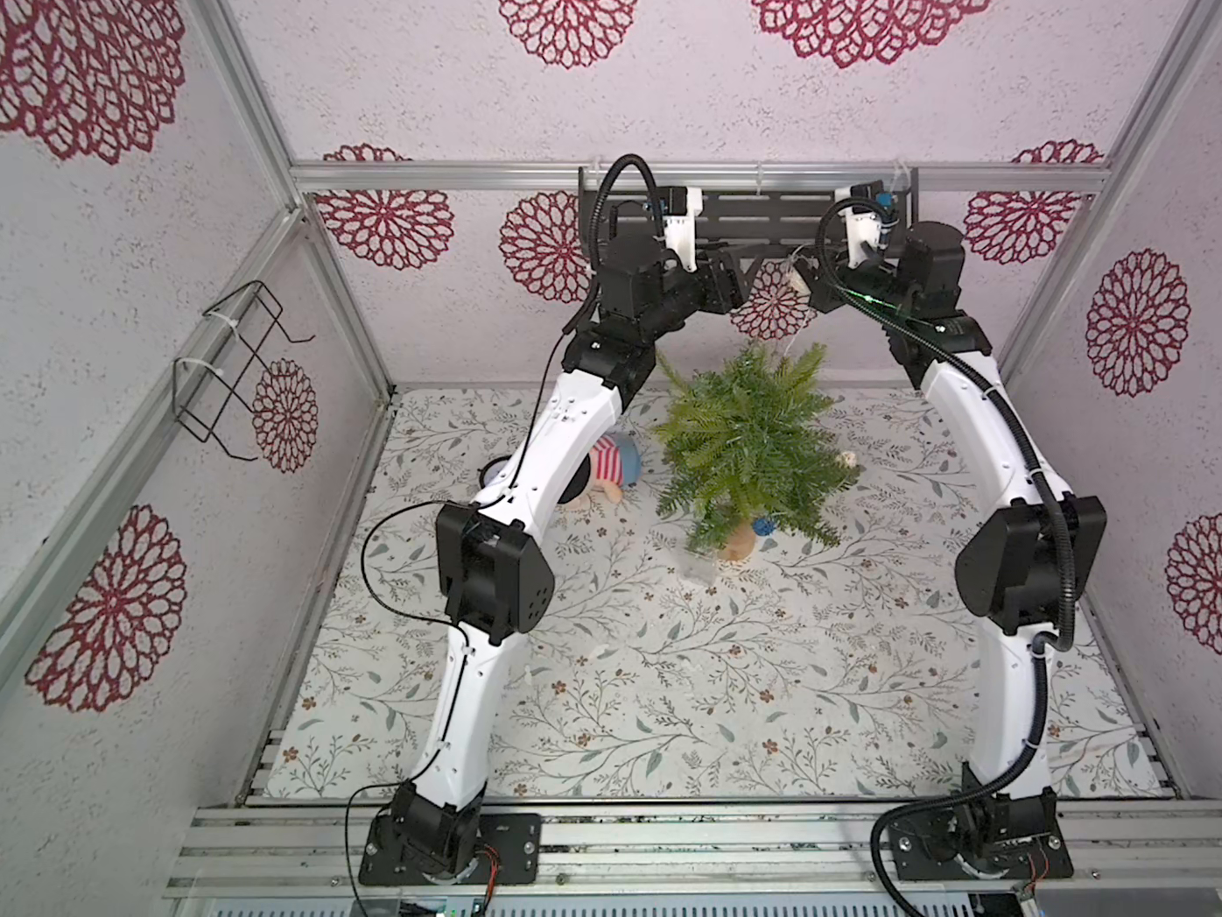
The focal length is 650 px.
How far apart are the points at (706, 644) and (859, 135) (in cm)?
75.1
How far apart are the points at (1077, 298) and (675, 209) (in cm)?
75.9
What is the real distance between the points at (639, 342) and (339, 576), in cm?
63.9
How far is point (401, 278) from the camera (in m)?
1.094
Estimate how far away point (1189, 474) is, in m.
0.842
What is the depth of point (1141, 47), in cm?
83.8
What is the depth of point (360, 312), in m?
1.135
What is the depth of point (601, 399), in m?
0.643
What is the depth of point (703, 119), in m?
0.898
